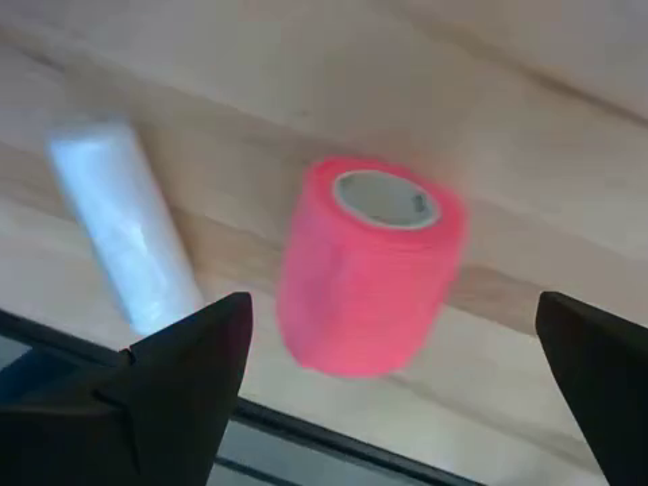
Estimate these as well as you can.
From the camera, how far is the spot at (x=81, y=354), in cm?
Estimated at 22.7 cm.

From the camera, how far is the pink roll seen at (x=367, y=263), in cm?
Estimated at 10.6 cm.

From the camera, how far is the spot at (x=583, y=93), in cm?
Estimated at 10.9 cm.

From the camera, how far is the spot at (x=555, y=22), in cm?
Estimated at 10.3 cm.

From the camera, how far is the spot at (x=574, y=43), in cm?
Estimated at 10.4 cm.

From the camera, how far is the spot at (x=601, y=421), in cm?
Estimated at 7.9 cm.

